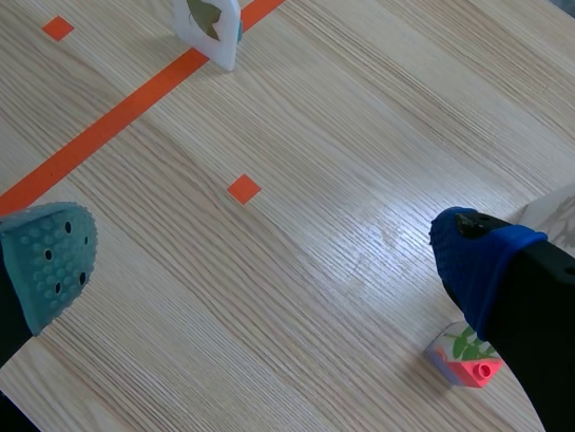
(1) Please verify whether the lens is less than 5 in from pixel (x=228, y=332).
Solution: No.
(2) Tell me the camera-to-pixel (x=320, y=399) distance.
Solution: 11.4 in.
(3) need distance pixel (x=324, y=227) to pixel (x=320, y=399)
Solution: 5.0 in.
